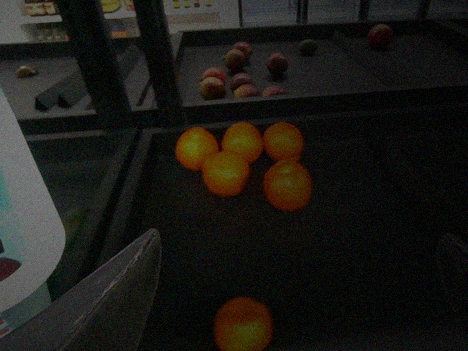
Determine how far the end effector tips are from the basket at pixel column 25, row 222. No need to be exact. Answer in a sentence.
Right now, the basket at pixel column 25, row 222 is 22 cm from the gripper tips.

